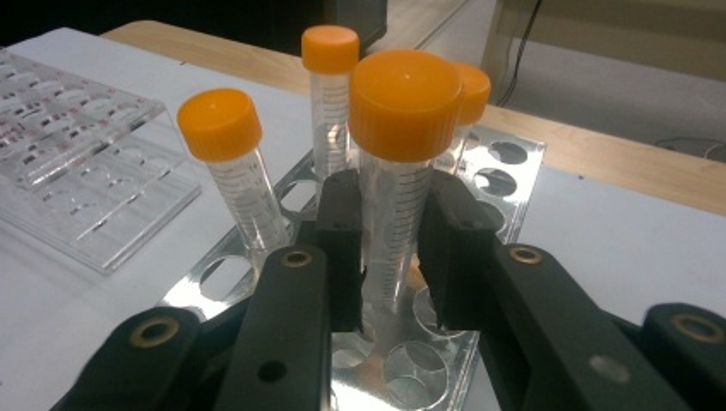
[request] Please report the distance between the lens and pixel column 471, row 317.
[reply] 84 mm
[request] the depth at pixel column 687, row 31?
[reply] 1061 mm
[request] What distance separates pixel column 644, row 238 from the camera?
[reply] 239 mm
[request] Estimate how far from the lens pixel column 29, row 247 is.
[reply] 229 mm
